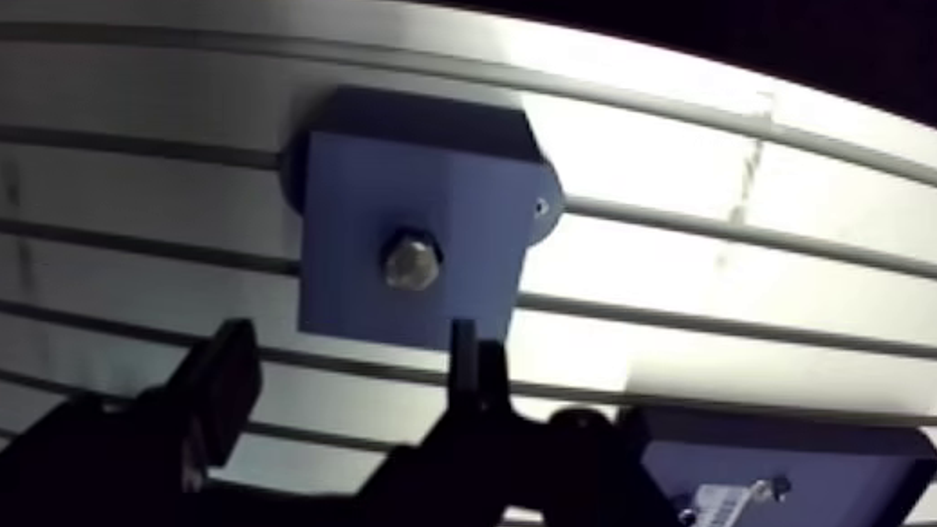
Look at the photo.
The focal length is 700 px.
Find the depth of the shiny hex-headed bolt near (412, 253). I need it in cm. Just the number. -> 21.7
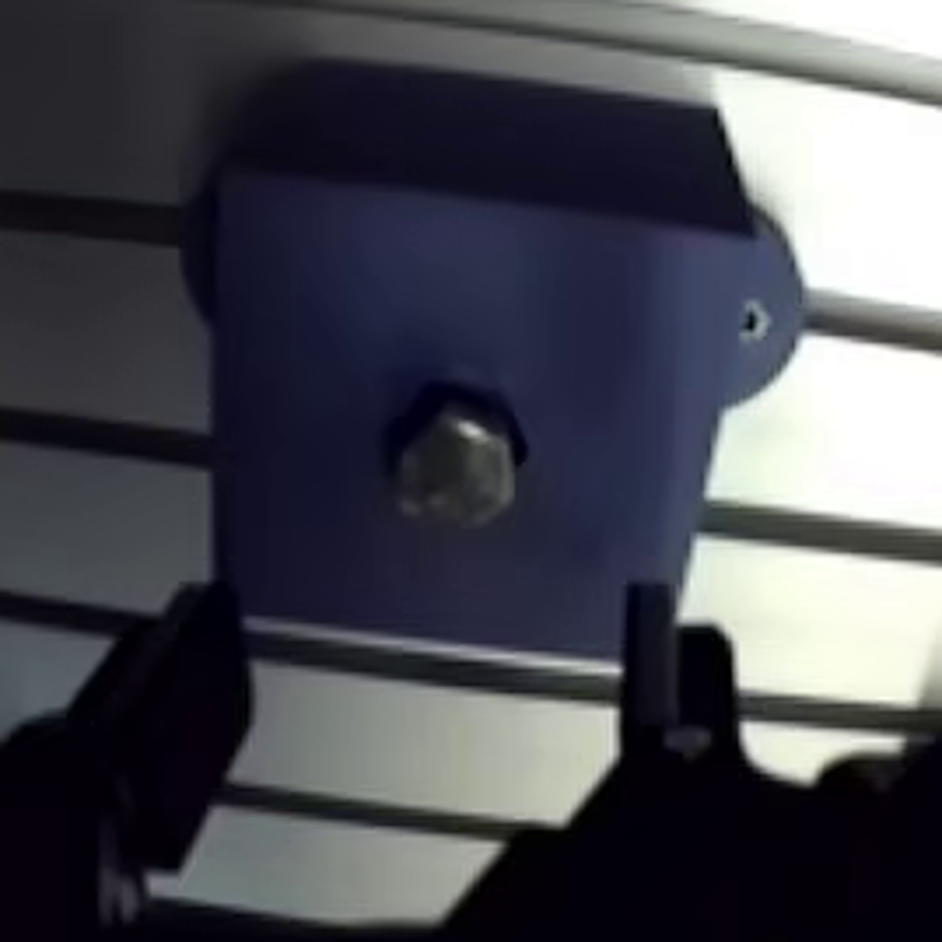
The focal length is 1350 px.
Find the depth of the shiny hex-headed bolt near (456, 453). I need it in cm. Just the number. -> 18.4
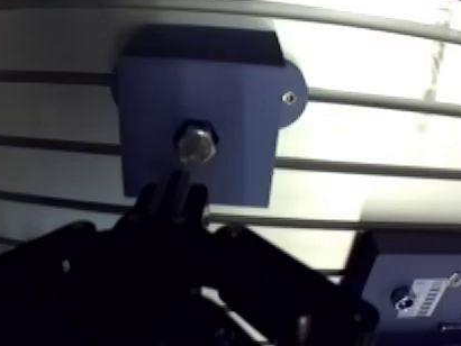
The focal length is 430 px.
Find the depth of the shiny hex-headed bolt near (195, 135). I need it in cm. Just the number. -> 18.9
